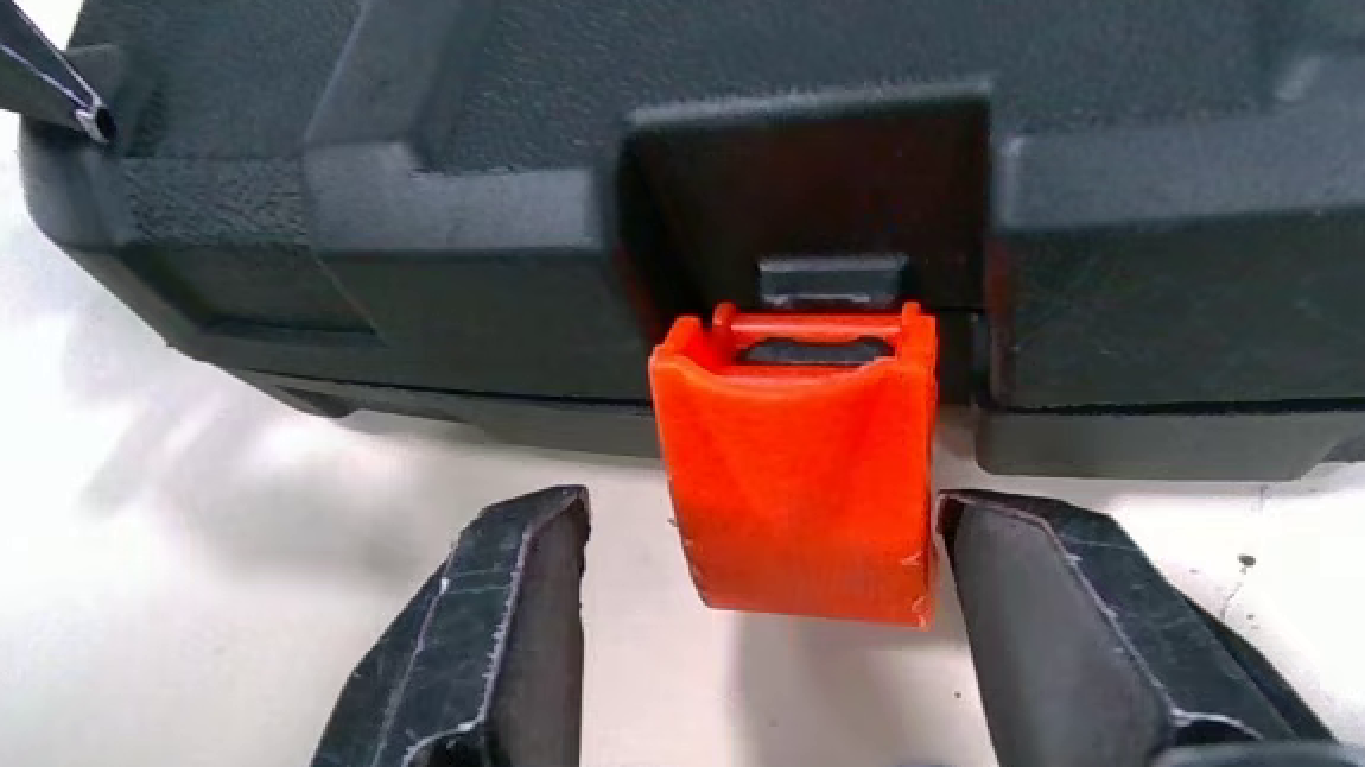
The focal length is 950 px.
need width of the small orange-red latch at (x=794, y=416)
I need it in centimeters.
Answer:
The real width of the small orange-red latch at (x=794, y=416) is roughly 2.6cm.
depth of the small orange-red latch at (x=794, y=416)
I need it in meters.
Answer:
The distance from the camera to the small orange-red latch at (x=794, y=416) is 0.090m.
